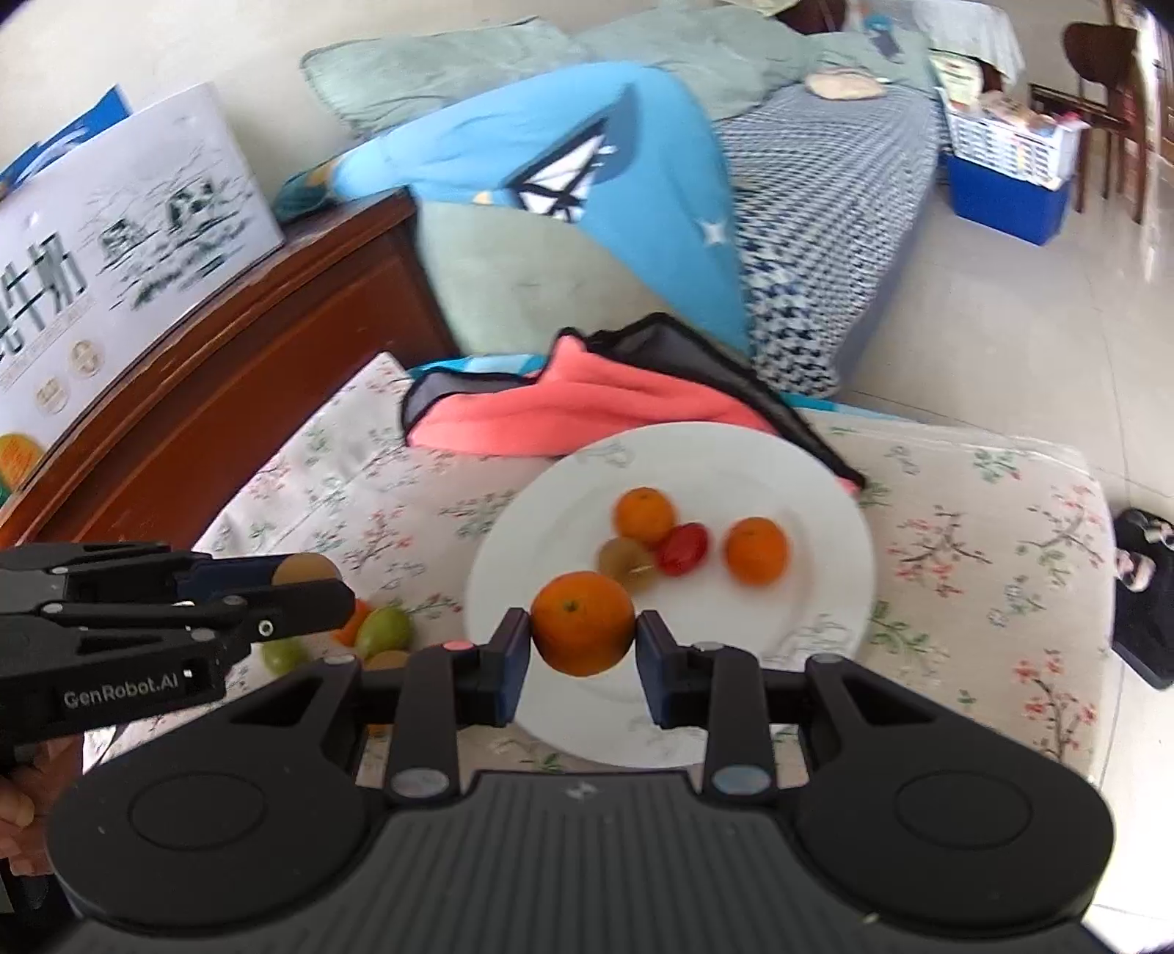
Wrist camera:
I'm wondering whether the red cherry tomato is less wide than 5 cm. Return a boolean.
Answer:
True
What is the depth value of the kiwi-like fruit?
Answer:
Around 25.3 cm
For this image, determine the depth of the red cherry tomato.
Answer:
Around 25.9 cm
